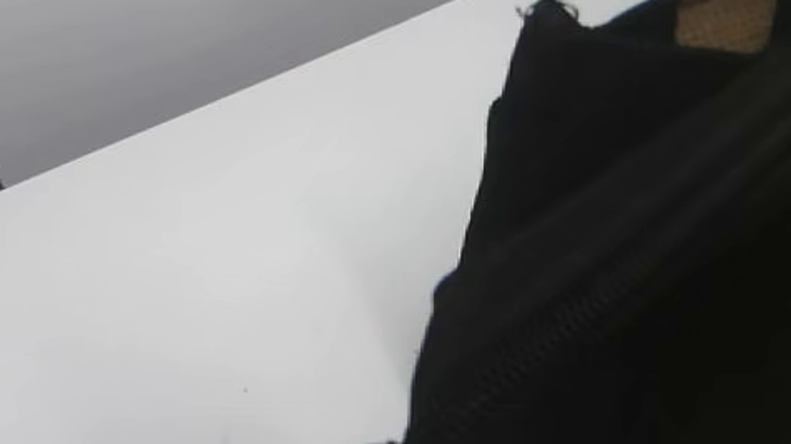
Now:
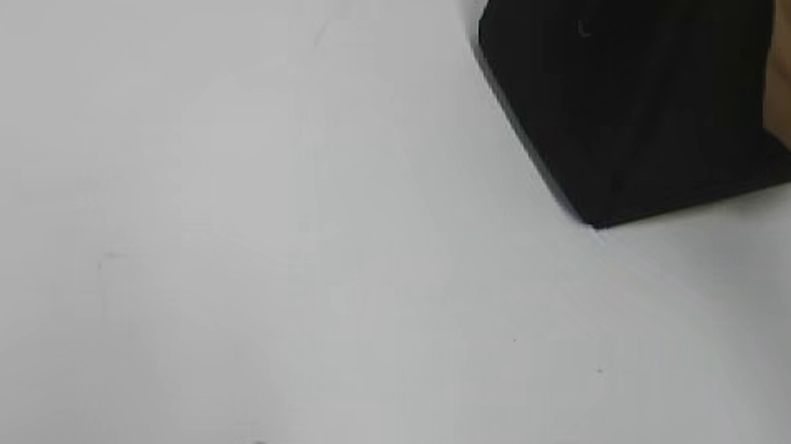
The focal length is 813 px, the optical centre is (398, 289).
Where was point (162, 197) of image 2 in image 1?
out of view
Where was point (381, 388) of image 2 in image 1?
out of view
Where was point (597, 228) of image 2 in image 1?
out of view
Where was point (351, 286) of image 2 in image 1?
out of view
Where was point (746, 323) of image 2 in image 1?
out of view
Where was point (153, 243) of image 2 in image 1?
out of view
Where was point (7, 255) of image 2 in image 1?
out of view
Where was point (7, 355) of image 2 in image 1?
out of view
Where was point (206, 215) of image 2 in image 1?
out of view
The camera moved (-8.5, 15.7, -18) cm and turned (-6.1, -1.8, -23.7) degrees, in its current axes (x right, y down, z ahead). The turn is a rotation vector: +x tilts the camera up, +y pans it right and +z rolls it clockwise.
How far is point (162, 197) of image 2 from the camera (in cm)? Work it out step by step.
Match in image 1: out of view, so can't triangulate
Estimated depth ≈ 42.1 cm
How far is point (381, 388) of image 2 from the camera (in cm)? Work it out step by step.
Match in image 1: out of view, so can't triangulate
Estimated depth ≈ 37.8 cm
